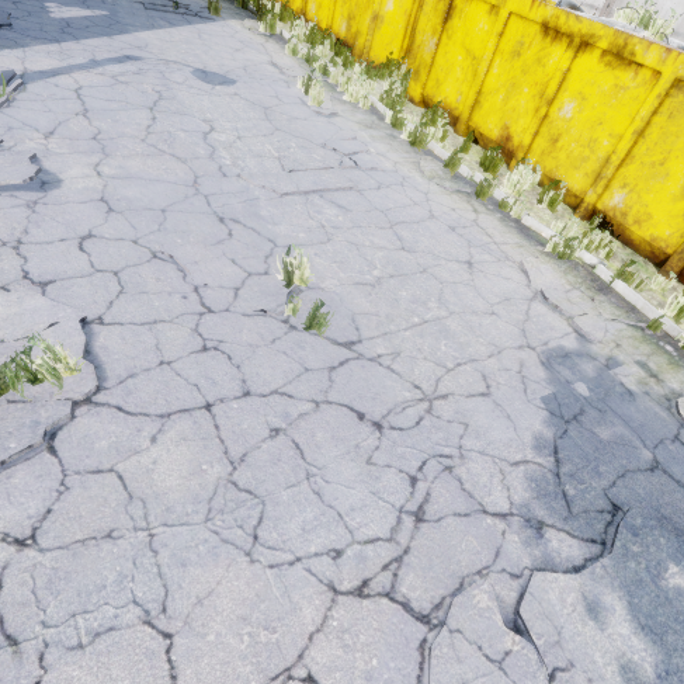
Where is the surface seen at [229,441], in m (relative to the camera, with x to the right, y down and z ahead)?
(-0.81, 0.72, 3.23)

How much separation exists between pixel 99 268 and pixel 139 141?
3023 mm

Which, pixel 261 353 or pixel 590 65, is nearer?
pixel 261 353

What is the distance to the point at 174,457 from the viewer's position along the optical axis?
3.05 m

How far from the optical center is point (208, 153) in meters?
6.57

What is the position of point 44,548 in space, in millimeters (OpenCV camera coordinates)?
(-1639, 1138, 2482)

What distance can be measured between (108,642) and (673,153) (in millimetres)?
8925

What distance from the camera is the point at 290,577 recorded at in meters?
2.65

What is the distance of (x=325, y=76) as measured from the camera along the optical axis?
11042mm

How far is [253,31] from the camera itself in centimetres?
1285

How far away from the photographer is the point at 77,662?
2160 mm

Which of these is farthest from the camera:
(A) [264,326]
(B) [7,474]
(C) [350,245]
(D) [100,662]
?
(C) [350,245]

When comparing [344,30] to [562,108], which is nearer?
[562,108]

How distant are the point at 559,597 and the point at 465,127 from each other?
9853 millimetres

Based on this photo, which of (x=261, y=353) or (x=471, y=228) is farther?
(x=471, y=228)

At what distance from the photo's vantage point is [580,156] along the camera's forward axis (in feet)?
26.5

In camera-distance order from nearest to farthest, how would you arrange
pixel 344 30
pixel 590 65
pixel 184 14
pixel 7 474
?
1. pixel 7 474
2. pixel 590 65
3. pixel 184 14
4. pixel 344 30

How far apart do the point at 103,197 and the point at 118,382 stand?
2.79 m

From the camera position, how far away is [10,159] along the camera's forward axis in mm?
5179

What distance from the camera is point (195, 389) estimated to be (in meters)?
3.49

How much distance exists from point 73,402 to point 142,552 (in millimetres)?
1233

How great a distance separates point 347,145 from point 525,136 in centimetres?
366

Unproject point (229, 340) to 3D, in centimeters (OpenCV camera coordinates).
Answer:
(-98, -1, 396)
